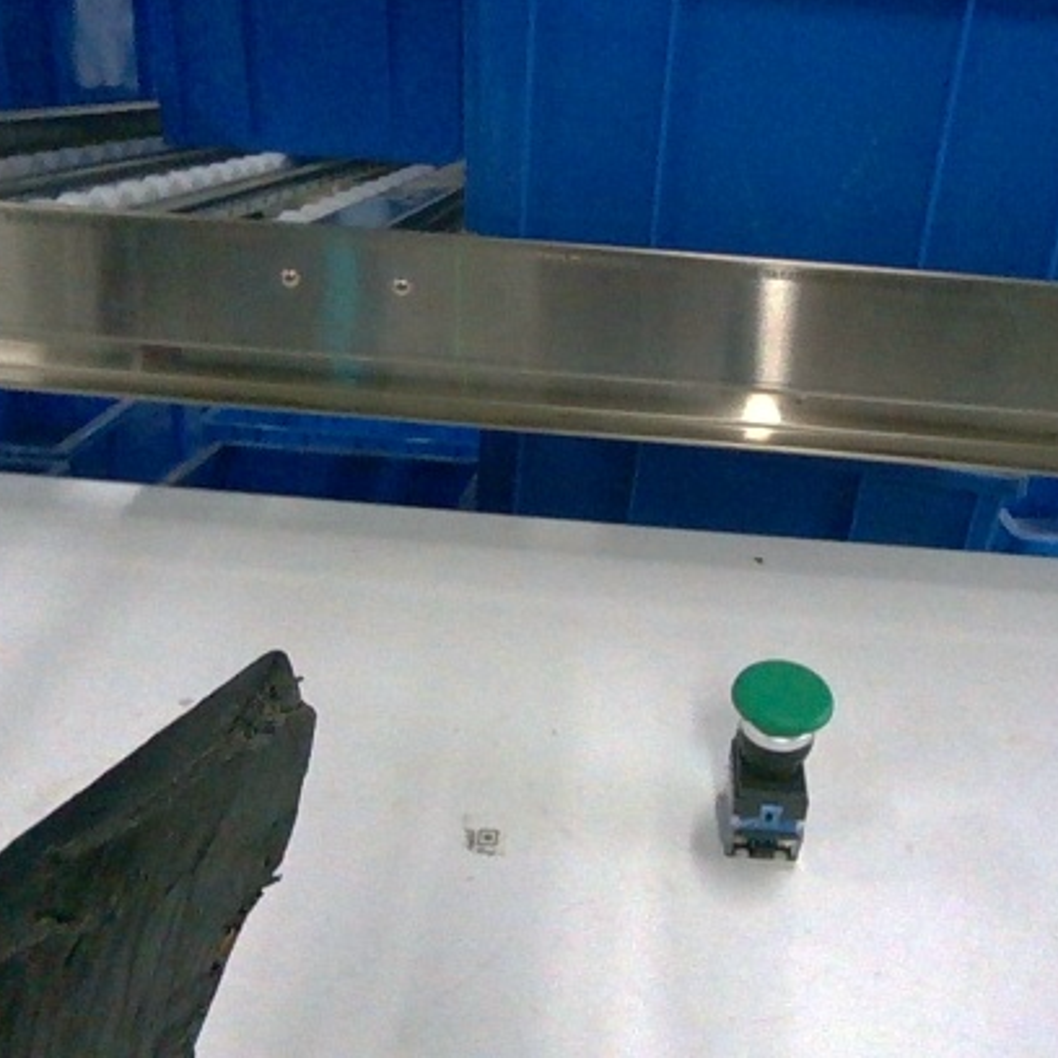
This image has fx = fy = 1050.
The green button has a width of 3.3 cm.
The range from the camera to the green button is 39.0 cm.
